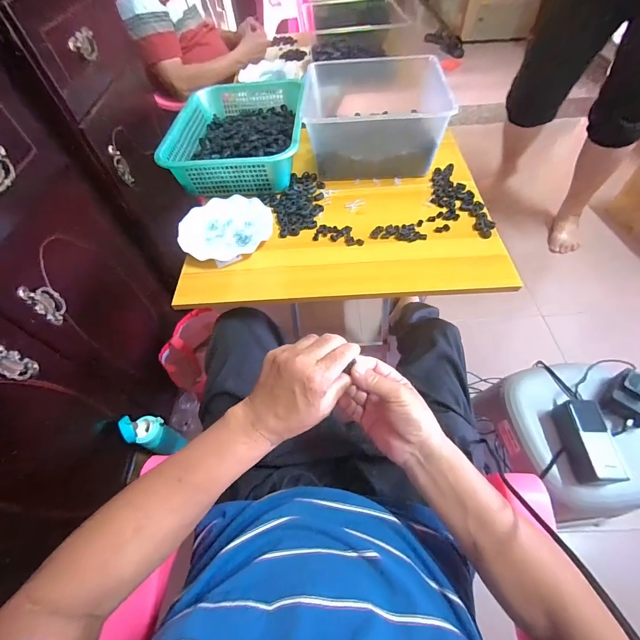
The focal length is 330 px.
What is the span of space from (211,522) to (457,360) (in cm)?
45.3

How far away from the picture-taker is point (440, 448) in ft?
1.112

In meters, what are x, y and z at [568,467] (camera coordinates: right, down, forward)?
(0.427, 0.254, 0.568)

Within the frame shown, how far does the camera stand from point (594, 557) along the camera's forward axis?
86.0cm

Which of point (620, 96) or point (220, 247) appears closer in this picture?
point (220, 247)

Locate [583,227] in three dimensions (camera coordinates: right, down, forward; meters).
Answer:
(1.079, -0.378, 1.352)

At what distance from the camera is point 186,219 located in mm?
670

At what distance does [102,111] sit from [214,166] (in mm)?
263

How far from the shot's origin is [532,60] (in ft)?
3.239

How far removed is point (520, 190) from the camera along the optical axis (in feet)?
4.458

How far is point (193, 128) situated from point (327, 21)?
0.730 metres

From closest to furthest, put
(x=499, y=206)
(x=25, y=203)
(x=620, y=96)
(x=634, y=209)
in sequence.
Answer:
(x=25, y=203)
(x=620, y=96)
(x=634, y=209)
(x=499, y=206)

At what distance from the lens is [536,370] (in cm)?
67.6

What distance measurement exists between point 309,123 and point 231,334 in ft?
1.436

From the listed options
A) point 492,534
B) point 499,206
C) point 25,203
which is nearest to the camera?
point 492,534

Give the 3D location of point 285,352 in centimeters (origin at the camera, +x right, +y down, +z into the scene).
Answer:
(-3.6, 3.4, 34.9)

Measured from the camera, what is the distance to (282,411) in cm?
32.9

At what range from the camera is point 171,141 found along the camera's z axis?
2.392 feet

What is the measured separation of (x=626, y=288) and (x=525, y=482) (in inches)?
56.62

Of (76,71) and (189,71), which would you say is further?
(189,71)

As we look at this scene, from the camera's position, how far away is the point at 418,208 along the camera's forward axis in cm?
67.1

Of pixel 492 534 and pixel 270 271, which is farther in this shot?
pixel 270 271

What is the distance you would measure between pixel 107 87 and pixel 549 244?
142.0 cm
